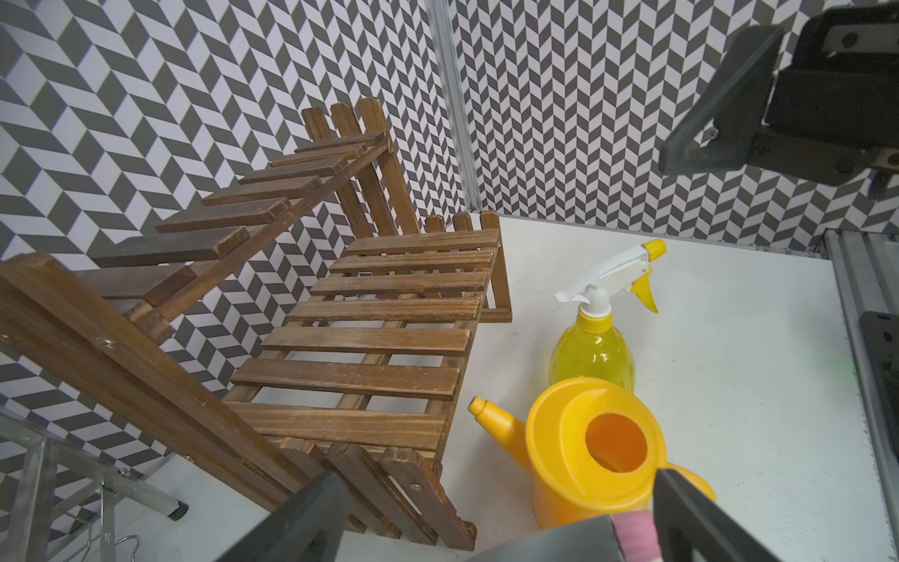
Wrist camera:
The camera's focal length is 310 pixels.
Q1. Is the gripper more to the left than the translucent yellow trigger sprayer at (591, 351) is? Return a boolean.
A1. true

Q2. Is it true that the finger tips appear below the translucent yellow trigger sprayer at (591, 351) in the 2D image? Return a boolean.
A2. True.

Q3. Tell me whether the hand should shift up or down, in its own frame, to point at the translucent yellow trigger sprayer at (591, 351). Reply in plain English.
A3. Move the gripper down.

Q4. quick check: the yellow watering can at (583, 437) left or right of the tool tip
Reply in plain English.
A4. The answer is right.

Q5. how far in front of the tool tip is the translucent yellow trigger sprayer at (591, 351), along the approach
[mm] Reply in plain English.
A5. Around 183 mm forward.

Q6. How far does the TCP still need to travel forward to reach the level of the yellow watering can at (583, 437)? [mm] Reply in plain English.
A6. Something like 95 mm.

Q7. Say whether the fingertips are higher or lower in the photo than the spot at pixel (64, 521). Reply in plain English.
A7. The fingertips are higher in the photo.

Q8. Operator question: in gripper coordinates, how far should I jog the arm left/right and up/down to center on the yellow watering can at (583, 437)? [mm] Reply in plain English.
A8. Move the gripper 82 mm right and 98 mm down.

